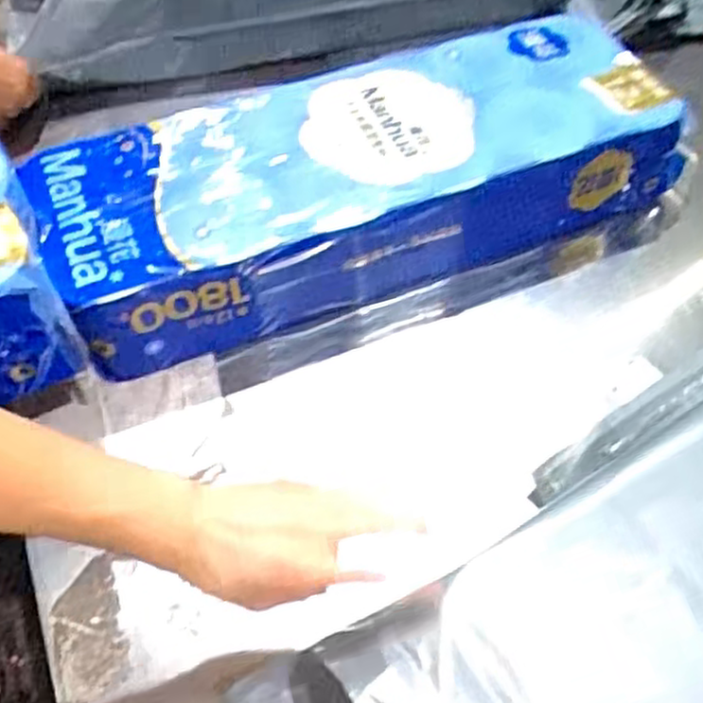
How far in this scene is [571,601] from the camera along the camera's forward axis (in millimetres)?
424

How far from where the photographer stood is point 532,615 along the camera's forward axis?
0.424 metres

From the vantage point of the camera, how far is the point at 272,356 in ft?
2.227

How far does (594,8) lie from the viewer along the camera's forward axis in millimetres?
922

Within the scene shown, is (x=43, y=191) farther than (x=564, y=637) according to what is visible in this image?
Yes

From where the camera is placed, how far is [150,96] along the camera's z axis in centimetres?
93.8

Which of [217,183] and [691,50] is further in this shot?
[691,50]

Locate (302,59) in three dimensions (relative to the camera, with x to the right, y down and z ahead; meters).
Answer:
(-0.062, -0.367, 0.940)

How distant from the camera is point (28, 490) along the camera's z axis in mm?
372

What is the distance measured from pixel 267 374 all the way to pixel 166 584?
0.199m

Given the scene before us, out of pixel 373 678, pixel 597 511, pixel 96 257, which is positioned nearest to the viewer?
pixel 373 678

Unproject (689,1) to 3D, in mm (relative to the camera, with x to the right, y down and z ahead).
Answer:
(431, -447, 950)

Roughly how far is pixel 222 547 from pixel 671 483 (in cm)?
27.6

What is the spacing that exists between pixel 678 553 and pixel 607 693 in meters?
0.091

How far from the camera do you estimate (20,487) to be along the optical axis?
0.370 metres

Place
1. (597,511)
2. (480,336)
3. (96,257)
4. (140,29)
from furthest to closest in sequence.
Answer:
1. (140,29)
2. (480,336)
3. (96,257)
4. (597,511)

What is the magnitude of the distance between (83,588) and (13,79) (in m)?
0.568

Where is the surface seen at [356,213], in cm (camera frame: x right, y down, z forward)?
(0.4, -11.7, 63.1)

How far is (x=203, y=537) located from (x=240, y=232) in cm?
28.8

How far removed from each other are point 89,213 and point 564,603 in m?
0.477

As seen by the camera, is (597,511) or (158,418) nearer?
(597,511)

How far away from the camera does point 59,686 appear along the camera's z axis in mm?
510

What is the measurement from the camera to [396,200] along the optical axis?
0.631 m
